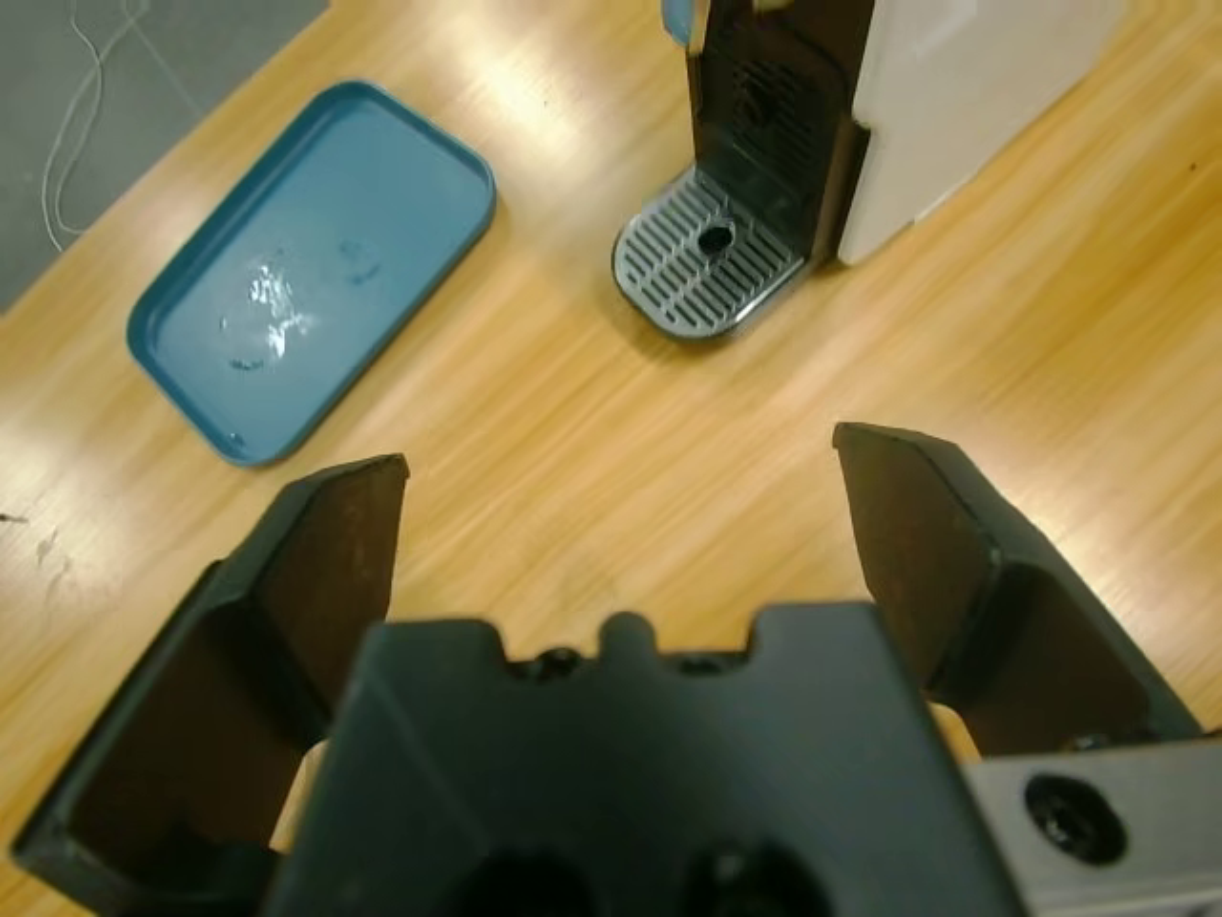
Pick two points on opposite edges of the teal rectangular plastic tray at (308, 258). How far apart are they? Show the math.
Actual size ~ 23.9 cm
Opposite edges: (183, 412), (432, 125)
Size in pixels = sqrt((432 - 183)**2 + (412 - 125)**2) = 380 px
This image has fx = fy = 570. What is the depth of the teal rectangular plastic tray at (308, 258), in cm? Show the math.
Depth = focal length * actual size / size in pixels = 570 * 23.9 / 380 = 35.9 cm
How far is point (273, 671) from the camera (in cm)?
7.8
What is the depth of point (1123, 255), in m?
0.275
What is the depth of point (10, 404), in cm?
39.5
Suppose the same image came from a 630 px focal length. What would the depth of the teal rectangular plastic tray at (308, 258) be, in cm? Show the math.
Depth = focal length * actual size / size in pixels = 630 * 23.9 / 380 = 39.6 cm
